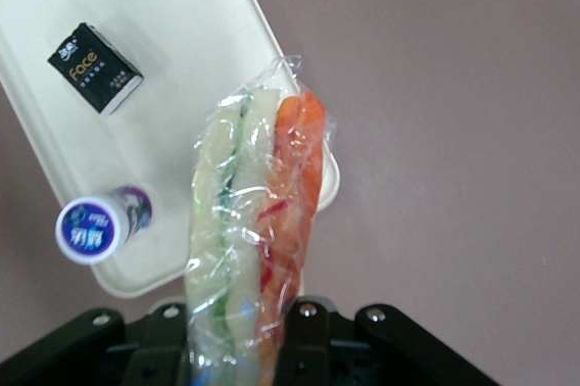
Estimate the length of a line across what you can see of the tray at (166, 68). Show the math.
Actual span ≈ 27.0 cm
Edge pixels: (28, 137), (265, 20)
Apparent span = sqrt((265 - 28)^2 + (137 - 20)^2) = 264 px
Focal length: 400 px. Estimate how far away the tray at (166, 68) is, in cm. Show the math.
Distance from the camera = focal length * actual span / apparent span = 400 * 27.0 / 264 = 40.9 cm
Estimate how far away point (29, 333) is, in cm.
40.9
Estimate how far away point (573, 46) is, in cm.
38.7
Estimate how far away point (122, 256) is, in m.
0.402
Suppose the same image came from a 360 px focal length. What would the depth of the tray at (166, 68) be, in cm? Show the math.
Distance from the camera = focal length * actual span / apparent span = 360 * 27.0 / 264 = 36.8 cm
